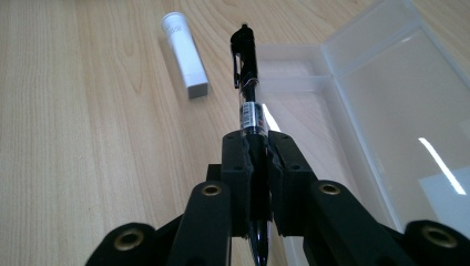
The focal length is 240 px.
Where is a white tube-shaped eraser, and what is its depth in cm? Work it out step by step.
Position in the image: (183, 52)
Opposite edges: (175, 59), (197, 50)
Span in pixels = √((197 - 175)² + (59 - 50)²) = 24 px
Physical span ≈ 2.1 cm
Depth = focal length × physical span / span in pixels = 240 × 2.1 / 24 = 21.0 cm
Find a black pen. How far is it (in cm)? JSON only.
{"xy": [248, 94], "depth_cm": 11.0}
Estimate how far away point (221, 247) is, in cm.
5.0
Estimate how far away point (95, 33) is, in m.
0.243
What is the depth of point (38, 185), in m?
0.166
